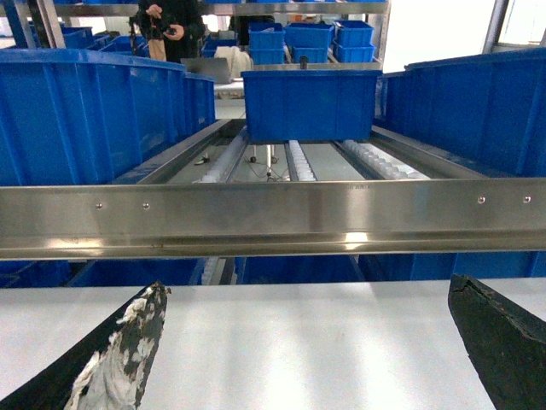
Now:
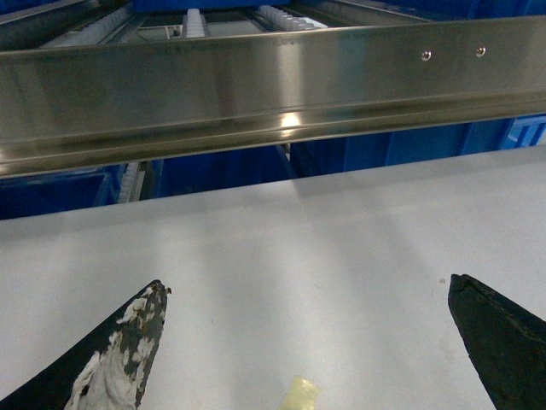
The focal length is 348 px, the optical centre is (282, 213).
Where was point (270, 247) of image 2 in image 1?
[351, 334]
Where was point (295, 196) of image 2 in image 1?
[371, 295]
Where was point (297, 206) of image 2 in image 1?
[373, 304]
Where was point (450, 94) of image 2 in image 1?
[503, 228]
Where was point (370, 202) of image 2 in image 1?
[436, 308]
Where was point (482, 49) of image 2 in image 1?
[528, 198]
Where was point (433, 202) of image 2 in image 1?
hidden
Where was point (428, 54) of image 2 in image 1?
[483, 199]
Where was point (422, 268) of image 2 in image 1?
hidden
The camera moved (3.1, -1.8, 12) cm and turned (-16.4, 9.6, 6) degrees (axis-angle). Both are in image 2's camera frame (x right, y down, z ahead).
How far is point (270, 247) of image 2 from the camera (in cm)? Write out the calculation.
In image 1: (351, 334)
Lens distortion: small
Corrected for the turn = (351, 334) rotated by (16.4, -9.6, -6) degrees = (296, 224)
Parallax in x = 296 - 270 = 26 px
Pixels from centre = 296 - 282 = 14 px
Depth = (focal length * move right - pixels from centre * move ahead) / parallax = (348 * 3.1 - 14 * 12) / 26 = (1078.8 - 168) / 26 = 910.8 / 26 = 35.0 cm
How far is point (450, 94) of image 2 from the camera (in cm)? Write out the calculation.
In image 1: (503, 228)
Lens distortion: small
Corrected for the turn = (503, 228) rotated by (16.4, -9.6, -6) degrees = (430, 110)
Parallax in x = 430 - 450 = -20 px
Pixels from centre = 430 - 282 = 148 px
Depth = (focal length * move right - pixels from centre * move ahead) / parallax = (348 * 3.1 - 148 * 12) / (-20) = (1078.8 - 1776) / (-20) = -697.2 / (-20) = 34.9 cm
